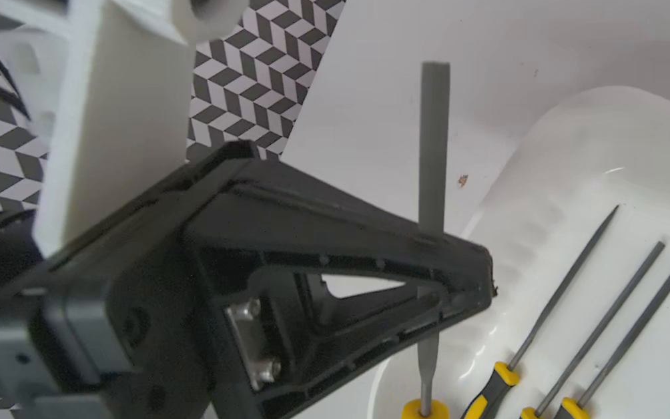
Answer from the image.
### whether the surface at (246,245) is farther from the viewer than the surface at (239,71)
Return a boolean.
False

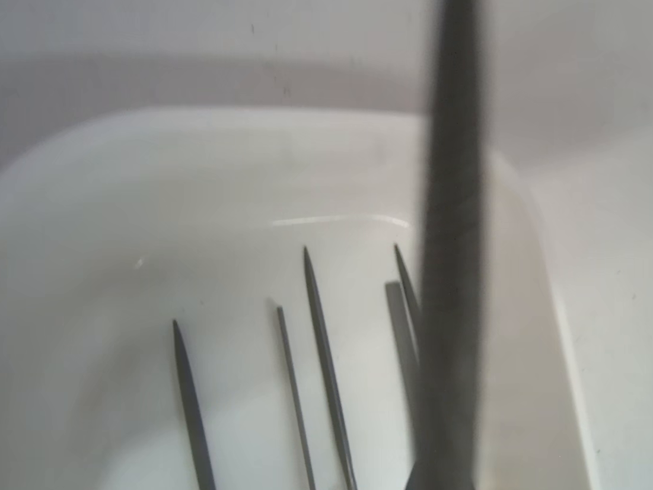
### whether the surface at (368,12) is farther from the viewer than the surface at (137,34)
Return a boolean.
True

